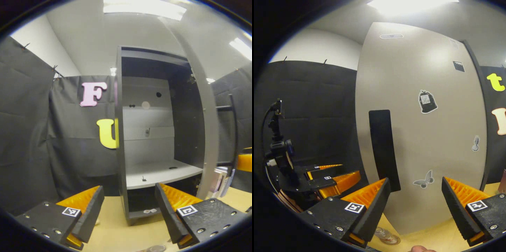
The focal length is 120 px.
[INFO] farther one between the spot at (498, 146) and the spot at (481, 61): spot at (481, 61)
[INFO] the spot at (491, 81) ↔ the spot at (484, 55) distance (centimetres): 55.8
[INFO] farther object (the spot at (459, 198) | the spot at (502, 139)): spot at (502, 139)
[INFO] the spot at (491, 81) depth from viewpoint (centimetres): 61.4
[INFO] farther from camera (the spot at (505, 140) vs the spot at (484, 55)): spot at (484, 55)
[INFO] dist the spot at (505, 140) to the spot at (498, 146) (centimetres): 10.0
